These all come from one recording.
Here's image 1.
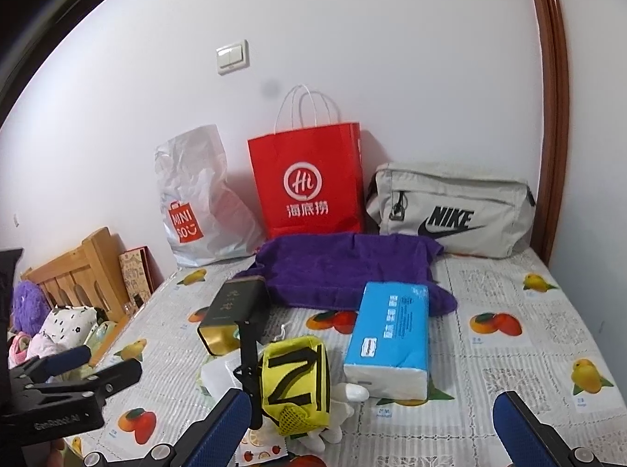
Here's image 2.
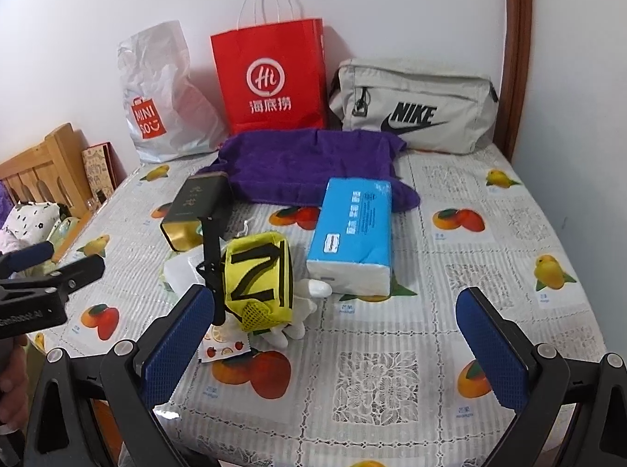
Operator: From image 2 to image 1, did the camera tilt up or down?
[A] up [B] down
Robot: A
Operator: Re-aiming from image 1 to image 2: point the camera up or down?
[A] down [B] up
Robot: A
